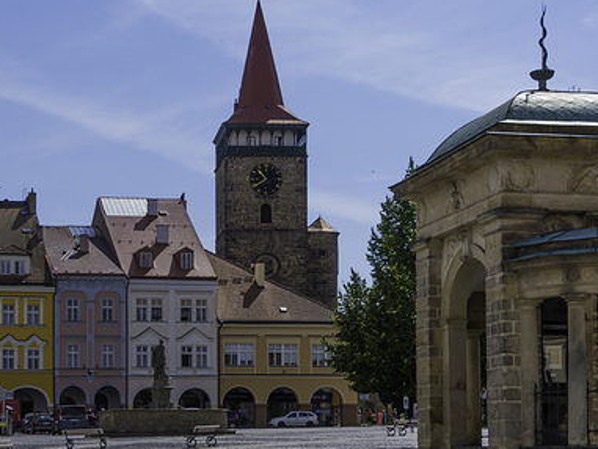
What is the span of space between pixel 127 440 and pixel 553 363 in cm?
2942

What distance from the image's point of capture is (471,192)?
78.9ft

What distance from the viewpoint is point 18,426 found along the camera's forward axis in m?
75.7

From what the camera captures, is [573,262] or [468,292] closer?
[573,262]

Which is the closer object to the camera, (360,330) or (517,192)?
(517,192)

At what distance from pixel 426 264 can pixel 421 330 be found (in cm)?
123

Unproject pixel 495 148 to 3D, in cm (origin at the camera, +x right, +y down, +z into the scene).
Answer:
(312, -121, 2242)

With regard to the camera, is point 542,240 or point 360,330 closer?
point 542,240

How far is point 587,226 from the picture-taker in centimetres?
2303

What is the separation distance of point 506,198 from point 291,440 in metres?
30.1

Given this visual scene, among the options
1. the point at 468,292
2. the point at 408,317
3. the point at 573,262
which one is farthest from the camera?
the point at 408,317

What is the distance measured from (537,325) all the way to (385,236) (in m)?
22.6

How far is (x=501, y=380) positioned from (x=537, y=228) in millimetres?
2531

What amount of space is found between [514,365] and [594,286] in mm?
1946

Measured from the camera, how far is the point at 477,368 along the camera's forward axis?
2644 centimetres

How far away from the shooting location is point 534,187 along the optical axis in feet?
75.1

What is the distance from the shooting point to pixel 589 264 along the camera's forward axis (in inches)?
846

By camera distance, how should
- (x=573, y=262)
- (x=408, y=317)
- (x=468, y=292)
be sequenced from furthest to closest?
1. (x=408, y=317)
2. (x=468, y=292)
3. (x=573, y=262)

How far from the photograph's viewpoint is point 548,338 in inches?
1018

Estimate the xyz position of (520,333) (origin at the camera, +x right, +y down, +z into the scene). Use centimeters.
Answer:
(354, 174, 2254)

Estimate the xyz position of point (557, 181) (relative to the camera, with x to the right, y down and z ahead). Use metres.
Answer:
(4.22, -0.70, 22.98)

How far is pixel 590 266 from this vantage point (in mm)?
21524

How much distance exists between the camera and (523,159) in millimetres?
22760
